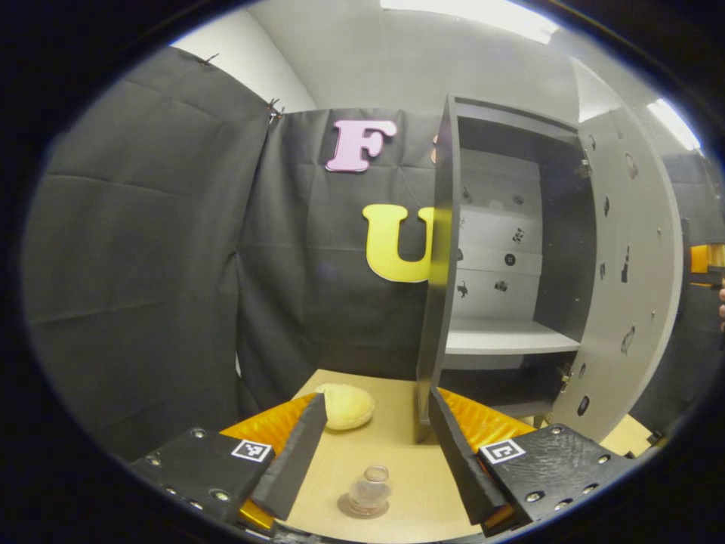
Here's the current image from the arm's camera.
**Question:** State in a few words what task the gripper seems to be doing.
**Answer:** Possibly picking up the small clear container

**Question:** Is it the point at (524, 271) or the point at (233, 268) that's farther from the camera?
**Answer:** The point at (233, 268)

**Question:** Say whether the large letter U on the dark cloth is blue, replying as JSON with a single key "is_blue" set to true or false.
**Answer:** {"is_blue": false}

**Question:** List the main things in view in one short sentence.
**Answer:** There is an open grey cabinet, a wooden table, a small clear container, a yellow rounded object, a pink F and a yellow U on dark cloth, and two gripper fingers.

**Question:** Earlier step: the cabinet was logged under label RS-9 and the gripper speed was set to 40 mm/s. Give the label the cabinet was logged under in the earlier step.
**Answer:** RS-9

